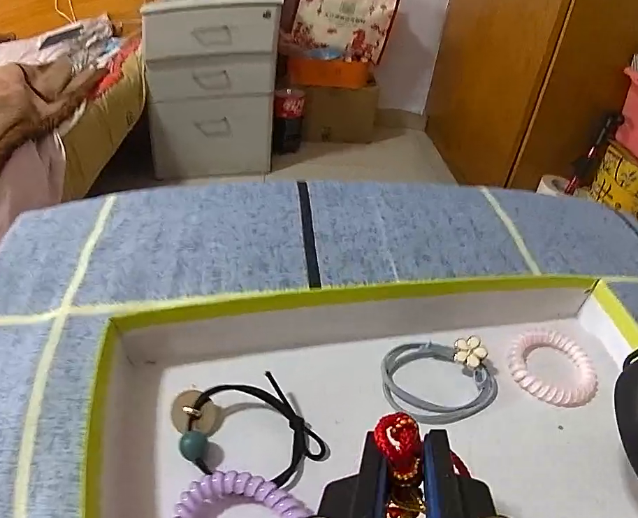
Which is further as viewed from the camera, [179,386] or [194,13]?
[194,13]

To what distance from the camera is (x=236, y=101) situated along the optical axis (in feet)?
3.965

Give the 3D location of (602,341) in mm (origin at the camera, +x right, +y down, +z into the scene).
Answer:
(173, 46, 220)

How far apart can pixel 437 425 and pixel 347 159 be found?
4.519 feet

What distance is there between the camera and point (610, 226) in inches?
13.29

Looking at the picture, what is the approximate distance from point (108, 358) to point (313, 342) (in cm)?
10.1

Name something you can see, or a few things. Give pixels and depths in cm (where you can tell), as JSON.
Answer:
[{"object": "pink coil tie", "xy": [552, 370]}, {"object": "black bead tie", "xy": [264, 426]}, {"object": "grey flower tie", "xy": [439, 384]}, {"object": "purple coil tie", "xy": [215, 506]}, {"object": "red knotted bracelet", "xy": [400, 436]}, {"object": "green-rimmed white tray", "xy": [103, 412], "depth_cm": 15.6}]

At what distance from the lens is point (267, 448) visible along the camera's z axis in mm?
170

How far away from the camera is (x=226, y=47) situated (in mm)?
1086

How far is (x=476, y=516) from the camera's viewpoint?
69mm

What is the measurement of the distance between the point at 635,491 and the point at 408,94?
1.753 m

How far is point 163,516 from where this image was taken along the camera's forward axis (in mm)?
143

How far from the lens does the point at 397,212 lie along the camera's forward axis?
0.310m

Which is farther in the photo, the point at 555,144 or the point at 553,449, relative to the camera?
the point at 555,144

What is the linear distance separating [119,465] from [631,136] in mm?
1137

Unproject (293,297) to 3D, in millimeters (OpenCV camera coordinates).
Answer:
(-12, 18, 201)

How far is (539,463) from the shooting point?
6.40 inches

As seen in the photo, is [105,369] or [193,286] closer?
[105,369]
